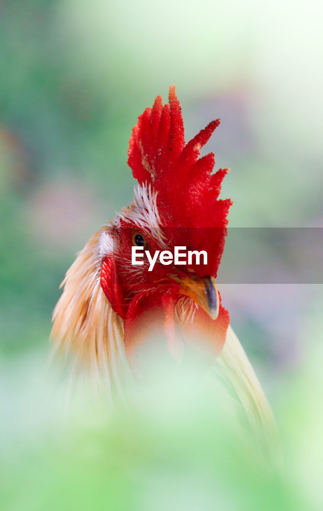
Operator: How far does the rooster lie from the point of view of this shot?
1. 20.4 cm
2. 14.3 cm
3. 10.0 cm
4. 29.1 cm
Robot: 1.
